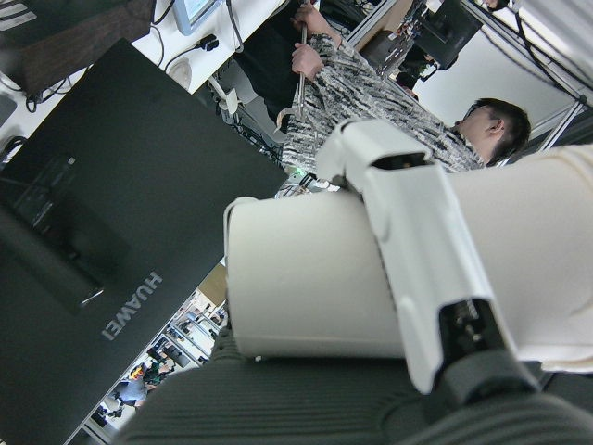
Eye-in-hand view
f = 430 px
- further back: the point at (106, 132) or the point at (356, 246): The point at (106, 132).
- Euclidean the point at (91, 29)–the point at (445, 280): 65.4 centimetres.
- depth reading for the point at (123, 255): 57.2 centimetres.
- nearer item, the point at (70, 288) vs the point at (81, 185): The point at (70, 288).
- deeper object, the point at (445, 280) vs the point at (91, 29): The point at (91, 29).
